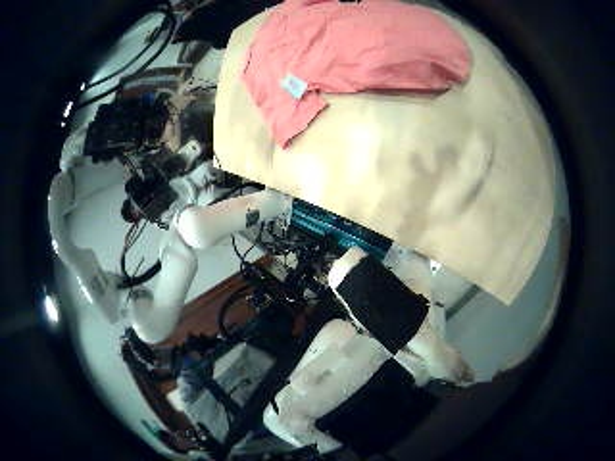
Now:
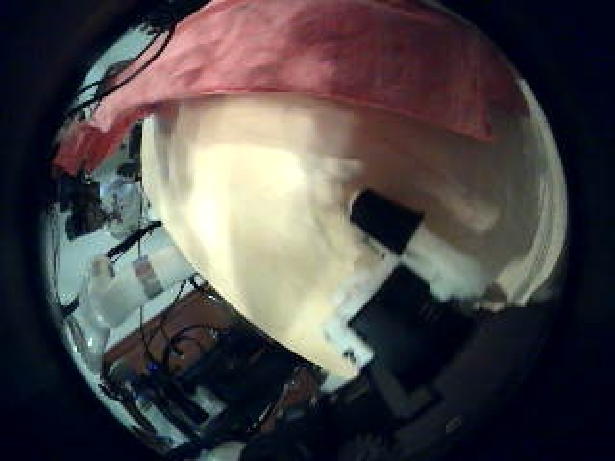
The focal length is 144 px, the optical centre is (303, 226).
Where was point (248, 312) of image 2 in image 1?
[344, 203]
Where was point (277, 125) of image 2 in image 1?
[370, 106]
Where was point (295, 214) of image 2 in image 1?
[378, 130]
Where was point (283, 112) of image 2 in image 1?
[371, 102]
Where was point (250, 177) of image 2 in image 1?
[360, 121]
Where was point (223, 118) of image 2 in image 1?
[343, 101]
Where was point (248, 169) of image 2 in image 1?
[359, 119]
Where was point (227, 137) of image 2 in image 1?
[347, 108]
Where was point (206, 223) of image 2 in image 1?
[325, 148]
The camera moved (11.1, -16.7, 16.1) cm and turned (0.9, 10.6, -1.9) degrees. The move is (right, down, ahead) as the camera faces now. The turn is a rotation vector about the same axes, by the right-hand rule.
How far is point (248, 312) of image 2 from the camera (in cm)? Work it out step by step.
Same point in image 1: (344, 203)
Lens distortion: too large to triangulate
Estimated depth ≈ 17.7 cm
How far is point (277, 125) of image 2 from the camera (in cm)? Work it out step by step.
Same point in image 1: (370, 106)
Lens distortion: too large to triangulate
Estimated depth ≈ 7.3 cm
